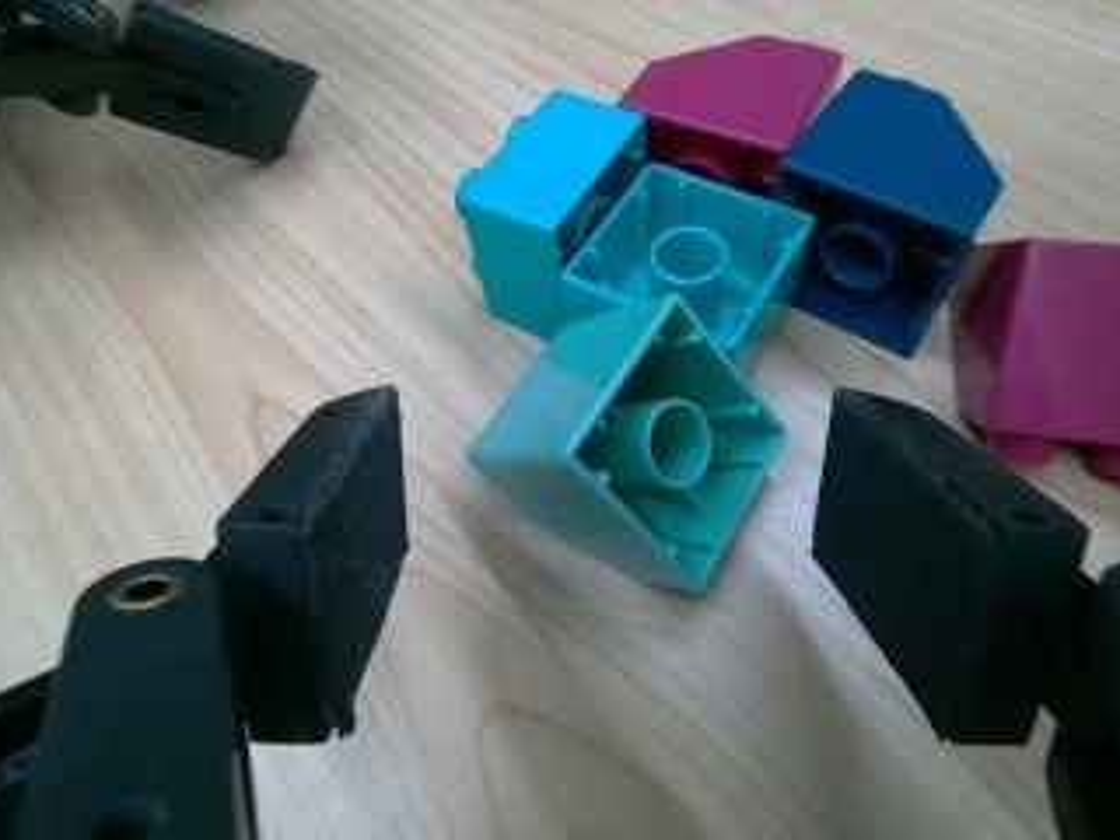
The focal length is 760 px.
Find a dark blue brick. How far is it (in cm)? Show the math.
Pixel: (883, 194)
Edge pixels: (786, 158), (966, 251)
Size in pixels = sqrt((966 - 786)**2 + (251 - 158)**2) = 203 px
Real size ~ 3.1 cm
Distance = focal length * real size / size in pixels = 760 * 3.1 / 203 = 11.6 cm
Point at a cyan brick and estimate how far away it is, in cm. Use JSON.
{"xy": [547, 194], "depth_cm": 12.5}
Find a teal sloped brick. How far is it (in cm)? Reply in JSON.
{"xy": [628, 435], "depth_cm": 11.0}
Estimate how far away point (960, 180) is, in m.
0.116
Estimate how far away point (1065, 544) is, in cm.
6.4
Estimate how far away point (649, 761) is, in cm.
10.8
